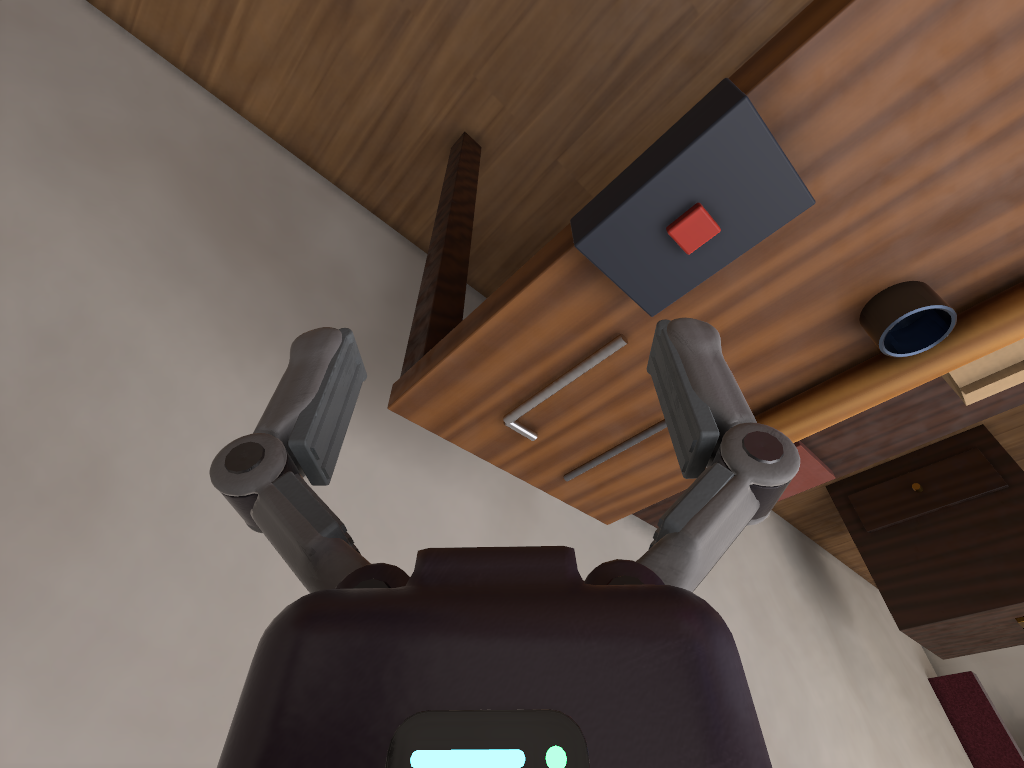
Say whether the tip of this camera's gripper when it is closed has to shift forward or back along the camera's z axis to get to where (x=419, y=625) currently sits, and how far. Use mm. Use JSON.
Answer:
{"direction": "back", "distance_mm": 64}

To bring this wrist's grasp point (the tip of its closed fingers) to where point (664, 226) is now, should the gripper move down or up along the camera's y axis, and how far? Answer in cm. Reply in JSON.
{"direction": "up", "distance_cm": 10.5}

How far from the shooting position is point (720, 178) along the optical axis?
1.096ft

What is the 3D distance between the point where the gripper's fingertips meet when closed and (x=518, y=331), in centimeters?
36.7

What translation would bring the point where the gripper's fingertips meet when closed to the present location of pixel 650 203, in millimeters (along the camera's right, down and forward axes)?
(99, -118, 227)

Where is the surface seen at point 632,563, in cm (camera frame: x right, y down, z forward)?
(1.8, 2.6, 7.2)

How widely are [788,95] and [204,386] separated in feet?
2.44

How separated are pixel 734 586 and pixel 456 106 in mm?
1563

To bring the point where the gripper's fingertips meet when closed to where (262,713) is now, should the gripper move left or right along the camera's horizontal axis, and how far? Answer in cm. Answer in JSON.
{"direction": "left", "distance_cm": 2.4}

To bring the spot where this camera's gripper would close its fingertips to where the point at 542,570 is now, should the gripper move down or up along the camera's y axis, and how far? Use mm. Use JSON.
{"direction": "down", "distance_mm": 33}

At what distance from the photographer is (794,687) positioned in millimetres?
1484

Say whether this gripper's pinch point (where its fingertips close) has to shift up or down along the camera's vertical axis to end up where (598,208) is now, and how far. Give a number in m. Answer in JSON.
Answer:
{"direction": "up", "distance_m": 0.123}

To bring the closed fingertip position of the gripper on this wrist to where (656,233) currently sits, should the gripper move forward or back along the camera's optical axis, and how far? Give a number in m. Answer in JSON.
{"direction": "forward", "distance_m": 0.243}

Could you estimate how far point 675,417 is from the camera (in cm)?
10.4

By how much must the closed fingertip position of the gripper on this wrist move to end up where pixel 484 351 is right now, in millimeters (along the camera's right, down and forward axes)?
(-26, -24, 383)

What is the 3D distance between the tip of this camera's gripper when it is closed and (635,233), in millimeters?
279

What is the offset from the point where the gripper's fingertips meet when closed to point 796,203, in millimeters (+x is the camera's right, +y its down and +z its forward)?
(202, -118, 227)

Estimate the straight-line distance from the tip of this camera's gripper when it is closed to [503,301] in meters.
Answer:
0.35

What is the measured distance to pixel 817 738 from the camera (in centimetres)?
141.8

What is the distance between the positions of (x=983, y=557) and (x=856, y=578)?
1.19 m
